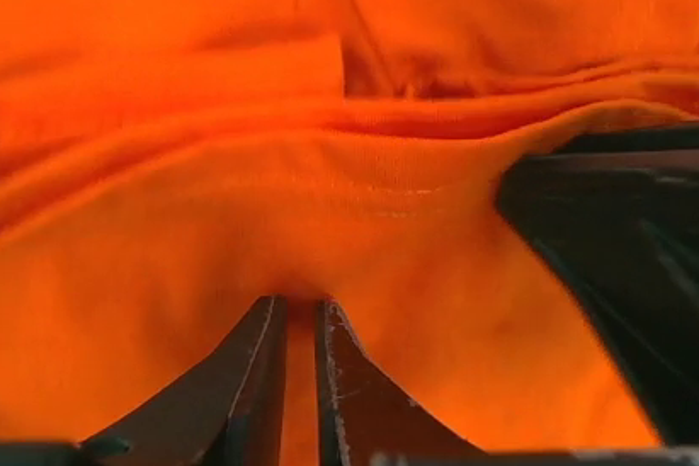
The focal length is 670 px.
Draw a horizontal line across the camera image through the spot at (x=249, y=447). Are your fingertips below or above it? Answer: Above.
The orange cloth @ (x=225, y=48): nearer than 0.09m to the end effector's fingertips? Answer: Yes.
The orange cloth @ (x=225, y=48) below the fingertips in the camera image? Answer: No.
